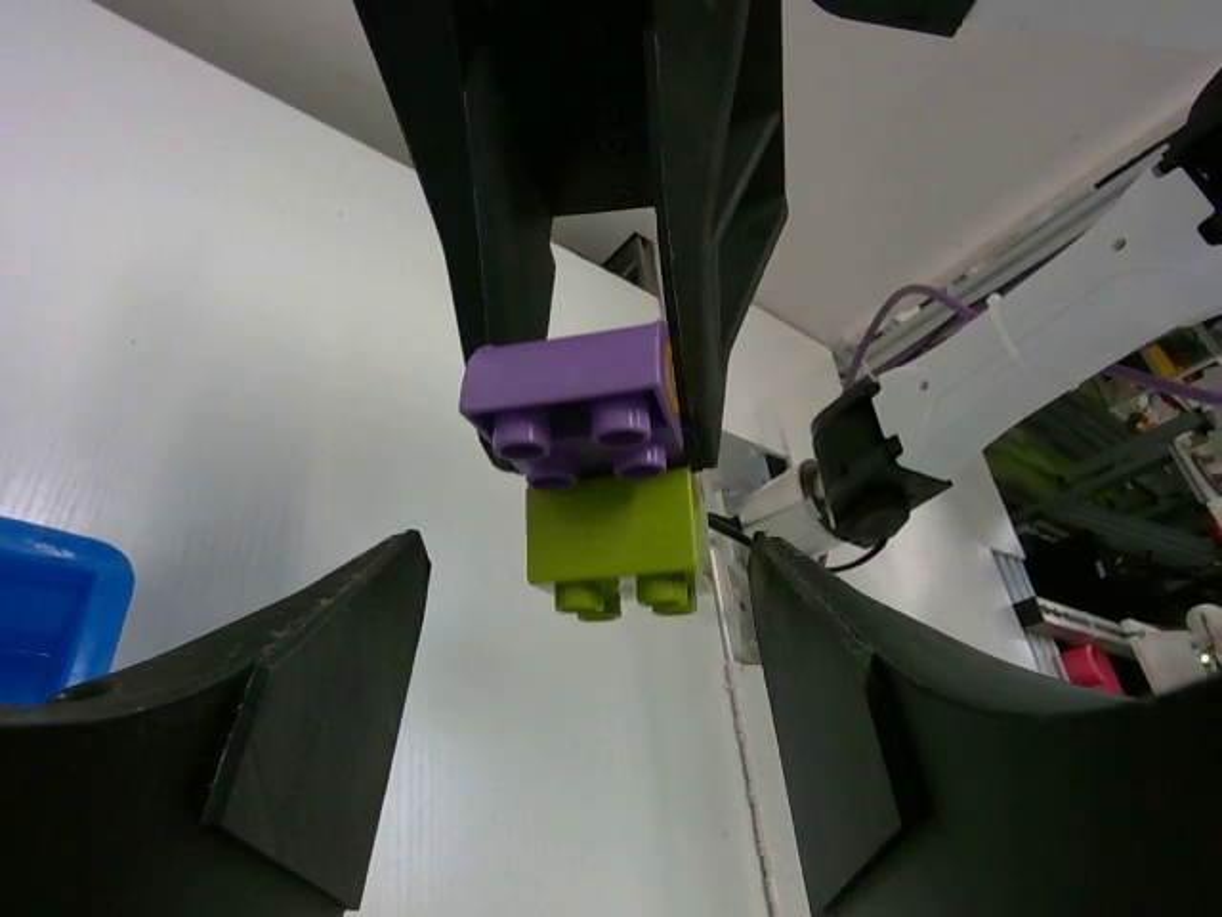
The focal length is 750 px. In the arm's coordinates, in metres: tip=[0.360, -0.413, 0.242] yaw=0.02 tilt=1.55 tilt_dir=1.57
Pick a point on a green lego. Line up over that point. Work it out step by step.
Green lego: pixel (596, 533)
Where the gripper would land: (584, 552)
Offset right in the picture ≈ -0.010 m
Offset up in the picture ≈ -0.011 m (measured parallel to the ground, though from here the point appears above the landing spot)
Picture right, in the arm's axes = (cos(yaw), sin(yaw)) = (cos(0.02), sin(0.02)) = (1.000, 0.020)
Picture up, in the arm's axes = (-sin(yaw), cos(yaw)) = (-0.020, 1.000)
Move = offset right * picture right + offset up * picture up = -0.010 * (1.000, 0.020) + (-0.011) * (-0.020, 1.000) = (-0.010, -0.011) m
Goal = tip + move = (0.360, -0.413) + (-0.010, -0.011) = (0.350, -0.424) m
Distance to move = sqrt((-0.010)^2 + (-0.011)^2) = 0.015 m
Lined up before moving (within 0.02 m)? 0.015 < 0.02, so yes
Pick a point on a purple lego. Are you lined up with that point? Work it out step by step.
Purple lego: pixel (575, 409)
Where the gripper would land: (584, 552)
Offset right in the picture ≈ -0.025 m
Offset up in the picture ≈ 0.000 m
Picture right, in the arm's axes = (cos(yaw), sin(yaw)) = (cos(0.02), sin(0.02)) = (1.000, 0.020)
Picture up, in the arm's axes = (-sin(yaw), cos(yaw)) = (-0.020, 1.000)
Move = offset right * picture right + offset up * picture up = -0.025 * (1.000, 0.020) + 0.000 * (-0.020, 1.000) = (-0.025, -0.001) m
Goal = tip + move = (0.360, -0.413) + (-0.025, -0.001) = (0.335, -0.414) m
Distance to move = sqrt((-0.025)^2 + (-0.001)^2) = 0.025 m
Lined up (within 0.02 m)? 0.025 >= 0.02, so no
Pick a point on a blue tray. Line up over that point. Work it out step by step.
Blue tray: pixel (65, 583)
Where the gripper would land: (584, 552)
Offset right in the picture ≈ -0.091 m
Offset up in the picture ≈ 0.035 m (measured parallel to the ground, though from here the point appears below the landing spot)
Picture right, in the arm's axes = (cos(yaw), sin(yaw)) = (cos(0.02), sin(0.02)) = (1.000, 0.020)
Picture up, in the arm's axes = (-sin(yaw), cos(yaw)) = (-0.020, 1.000)
Move = offset right * picture right + offset up * picture up = -0.091 * (1.000, 0.020) + 0.035 * (-0.020, 1.000) = (-0.092, 0.033) m
Goal = tip + move = (0.360, -0.413) + (-0.092, 0.033) = (0.268, -0.380) m
Distance to move = sqrt((-0.092)^2 + 0.033^2) = 0.098 m
Lined up before moving (within 0.02 m)? 0.098 >= 0.02, so no
